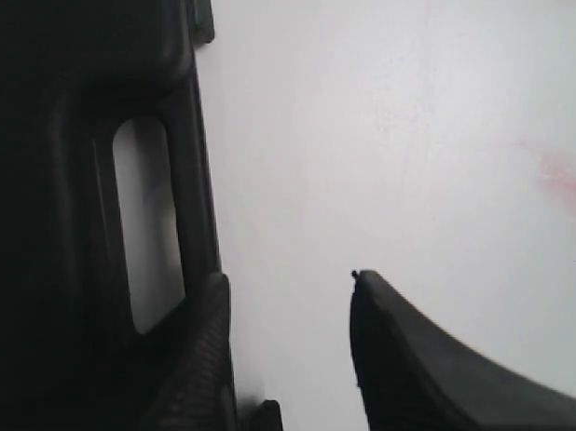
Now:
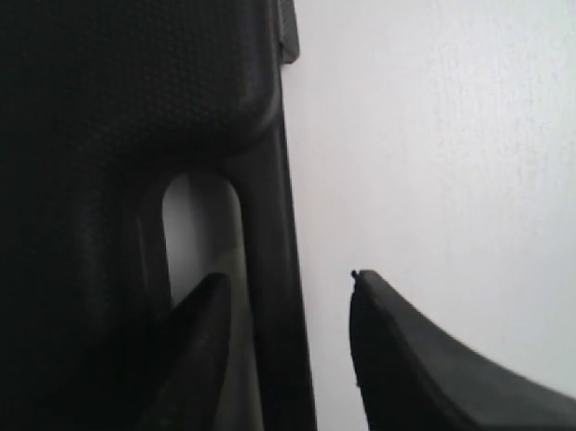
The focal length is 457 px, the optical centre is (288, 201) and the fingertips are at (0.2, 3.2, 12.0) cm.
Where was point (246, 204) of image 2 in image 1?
[170, 135]
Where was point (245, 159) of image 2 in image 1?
[168, 99]
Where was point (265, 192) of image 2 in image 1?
[182, 123]
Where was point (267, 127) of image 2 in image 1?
[182, 78]
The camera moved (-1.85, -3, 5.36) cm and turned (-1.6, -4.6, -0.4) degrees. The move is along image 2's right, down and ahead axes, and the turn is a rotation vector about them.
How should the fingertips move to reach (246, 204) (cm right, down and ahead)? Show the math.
In image 1: (170, 135)
Lens distortion: small
Corrected for the turn = (170, 135) rotated by (1.6, 4.6, 0.4) degrees = (208, 122)
Disparity in y = 122 − 204 = -82 px
Pixels from centre = 122 − 201 = -79 px
Depth = (focal length × move down − pixels from centre × move ahead) / disparity = (457 × (-3) − (-79) × 5.36) / (-82) = (-1371 − (-423.44)) / (-82) = -947.56 / (-82) = 11.6 cm
Right of the camera = (x − centre x) × depth / focal length = (246 − 288) × 11.6 / 457 = -1.1 cm
Down from the camera = (y − centre y) × depth / focal length = (204 − 201) × 11.6 / 457 = 0.1 cm
From the fingertips = (right, down, depth) − fingertips = (-1.1, 0.1, 11.6) − (0.2, 3.2, 12.0) = (-1.3, -3.1, -0.4) cm
Between the fingers? no
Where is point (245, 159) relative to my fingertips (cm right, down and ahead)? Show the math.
In image 1: (168, 99)
Lens distortion: small
Corrected for the turn = (168, 99) rotated by (1.6, 4.6, 0.4) degrees = (207, 87)
Disparity in y = 87 − 159 = -72 px
Pixels from centre = 87 − 201 = -114 px
Depth = (focal length × move down − pixels from centre × move ahead) / disparity = (457 × (-3) − (-114) × 5.36) / (-72) = (-1371 − (-611.04)) / (-72) = -759.96 / (-72) = 10.6 cm
Right of the camera = (x − centre x) × depth / focal length = (245 − 288) × 10.6 / 457 = -1.0 cm
Down from the camera = (y − centre y) × depth / focal length = (159 − 201) × 10.6 / 457 = -1.0 cm
From the fingertips = (right, down, depth) − fingertips = (-1.0, -1.0, 10.6) − (0.2, 3.2, 12.0) = (-1.2, -4.2, -1.4) cm
Between the fingers? no
